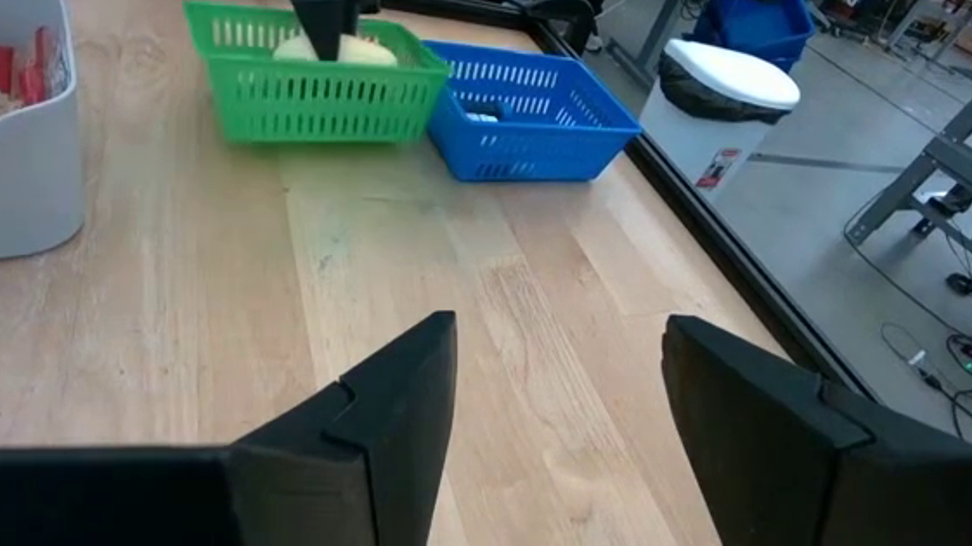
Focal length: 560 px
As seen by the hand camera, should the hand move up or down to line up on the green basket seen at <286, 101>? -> up
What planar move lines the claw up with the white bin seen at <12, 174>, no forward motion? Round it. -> left 0.21 metres; up 0.00 metres
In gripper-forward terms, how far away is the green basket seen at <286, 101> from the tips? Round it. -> 0.24 metres
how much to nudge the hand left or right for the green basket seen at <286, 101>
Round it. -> left 0.14 metres
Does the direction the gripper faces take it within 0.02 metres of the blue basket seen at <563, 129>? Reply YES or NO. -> NO
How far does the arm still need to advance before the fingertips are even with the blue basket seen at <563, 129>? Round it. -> 0.30 metres
